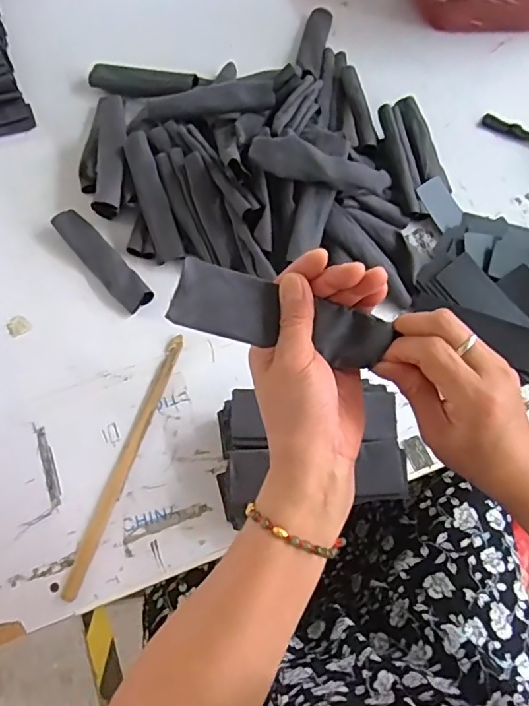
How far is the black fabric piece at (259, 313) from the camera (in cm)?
33.7
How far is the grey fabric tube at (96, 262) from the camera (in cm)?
59.2
